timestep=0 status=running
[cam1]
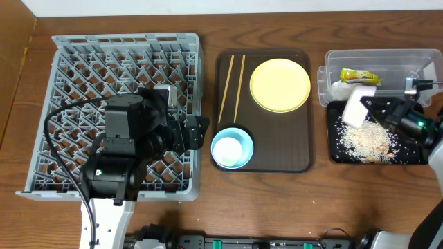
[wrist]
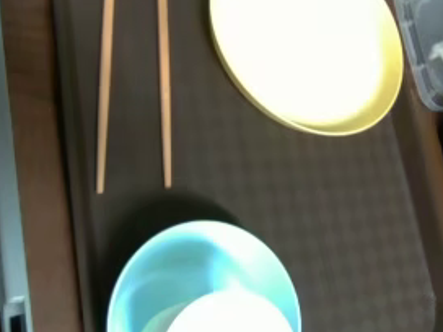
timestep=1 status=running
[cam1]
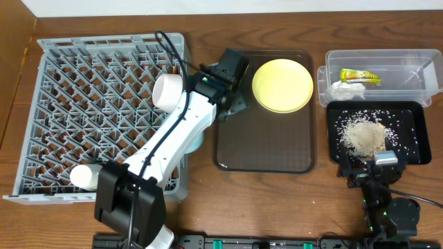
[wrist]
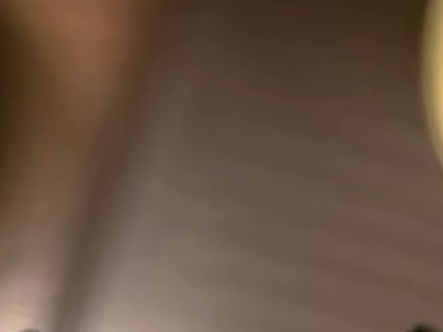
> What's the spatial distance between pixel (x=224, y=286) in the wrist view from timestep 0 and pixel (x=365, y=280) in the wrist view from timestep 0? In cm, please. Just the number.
12.4
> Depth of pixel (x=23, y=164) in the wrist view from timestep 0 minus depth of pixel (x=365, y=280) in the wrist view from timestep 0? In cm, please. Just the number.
-7.8
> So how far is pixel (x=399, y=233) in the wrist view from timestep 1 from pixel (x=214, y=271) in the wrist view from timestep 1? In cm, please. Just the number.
8.2
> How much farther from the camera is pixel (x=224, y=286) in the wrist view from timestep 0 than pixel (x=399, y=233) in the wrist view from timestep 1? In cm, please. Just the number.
11.4
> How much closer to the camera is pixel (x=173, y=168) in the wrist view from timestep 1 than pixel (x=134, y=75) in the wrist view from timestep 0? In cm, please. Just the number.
15.9
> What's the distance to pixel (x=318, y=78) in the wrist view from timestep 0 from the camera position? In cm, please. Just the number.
43.6
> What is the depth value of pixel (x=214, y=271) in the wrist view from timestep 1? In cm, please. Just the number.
22.3
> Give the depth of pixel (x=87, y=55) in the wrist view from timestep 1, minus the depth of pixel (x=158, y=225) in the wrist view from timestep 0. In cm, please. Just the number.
-14.6
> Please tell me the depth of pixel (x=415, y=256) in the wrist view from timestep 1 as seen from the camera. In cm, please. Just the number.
23.3
